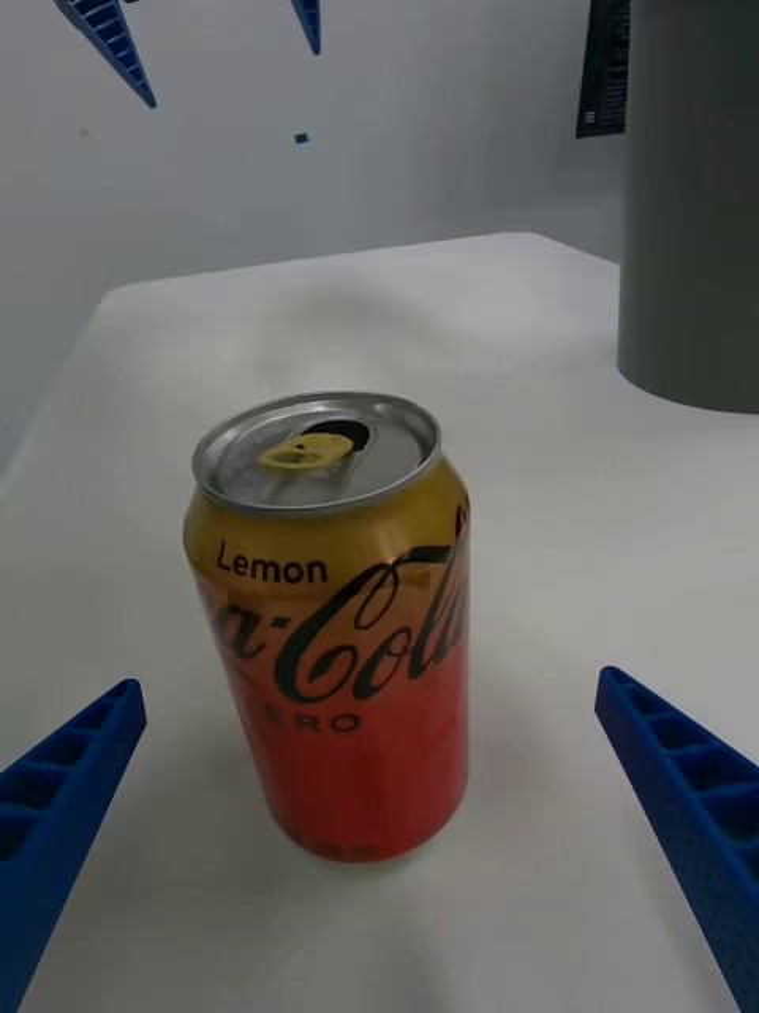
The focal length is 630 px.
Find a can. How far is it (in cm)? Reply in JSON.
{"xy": [332, 626], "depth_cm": 12.1}
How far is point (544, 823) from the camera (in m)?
0.18
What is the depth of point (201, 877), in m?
0.17
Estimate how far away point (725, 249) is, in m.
0.35
